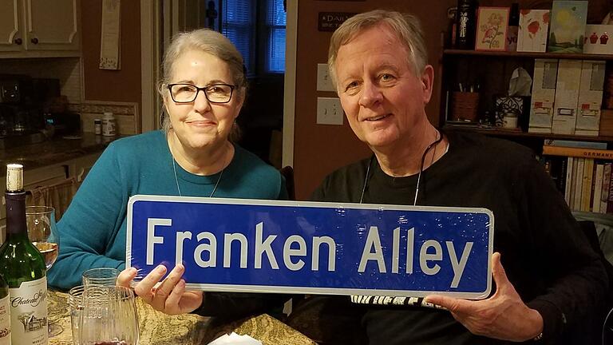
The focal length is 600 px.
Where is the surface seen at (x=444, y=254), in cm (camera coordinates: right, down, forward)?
(24, 14, 104)

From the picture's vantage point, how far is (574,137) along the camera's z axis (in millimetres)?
2969

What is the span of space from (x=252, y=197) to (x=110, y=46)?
276 cm

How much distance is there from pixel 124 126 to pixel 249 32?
3.10 m

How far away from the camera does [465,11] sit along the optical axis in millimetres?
2980

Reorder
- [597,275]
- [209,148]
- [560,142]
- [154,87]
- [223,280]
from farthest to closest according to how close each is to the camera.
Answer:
1. [154,87]
2. [560,142]
3. [209,148]
4. [597,275]
5. [223,280]

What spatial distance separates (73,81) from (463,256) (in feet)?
11.8

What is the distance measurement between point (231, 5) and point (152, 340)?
18.1 feet

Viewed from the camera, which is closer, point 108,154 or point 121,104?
point 108,154

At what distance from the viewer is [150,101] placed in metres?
3.87

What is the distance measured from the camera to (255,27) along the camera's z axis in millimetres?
6832

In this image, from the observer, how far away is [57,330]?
1.19 m

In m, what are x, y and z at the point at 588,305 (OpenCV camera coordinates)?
(0.59, 0.28, 1.26)

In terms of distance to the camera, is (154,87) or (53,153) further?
(154,87)

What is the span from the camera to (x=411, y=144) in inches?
53.0

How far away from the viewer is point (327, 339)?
143cm

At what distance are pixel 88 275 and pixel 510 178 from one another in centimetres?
89

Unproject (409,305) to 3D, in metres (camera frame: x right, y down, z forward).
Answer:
(0.22, 0.29, 1.30)

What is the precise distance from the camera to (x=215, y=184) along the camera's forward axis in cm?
155

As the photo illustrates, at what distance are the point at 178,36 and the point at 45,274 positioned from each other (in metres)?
0.73

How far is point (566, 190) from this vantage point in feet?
9.83

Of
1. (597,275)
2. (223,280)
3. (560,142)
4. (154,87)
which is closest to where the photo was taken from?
(223,280)

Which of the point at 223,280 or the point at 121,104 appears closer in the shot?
the point at 223,280
